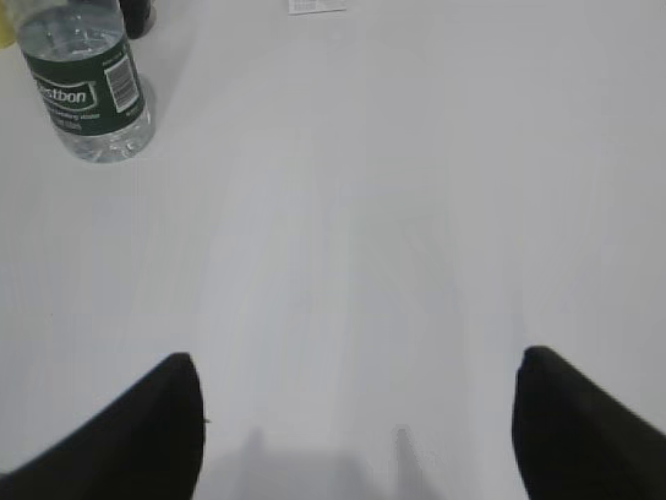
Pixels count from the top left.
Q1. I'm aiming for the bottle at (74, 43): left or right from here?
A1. left

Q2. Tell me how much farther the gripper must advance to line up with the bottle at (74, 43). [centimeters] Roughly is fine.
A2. 26cm

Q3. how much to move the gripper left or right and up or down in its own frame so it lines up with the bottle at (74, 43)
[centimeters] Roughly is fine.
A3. left: 15cm / up: 5cm

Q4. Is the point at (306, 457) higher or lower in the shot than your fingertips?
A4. lower

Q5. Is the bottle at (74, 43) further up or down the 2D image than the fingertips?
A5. up

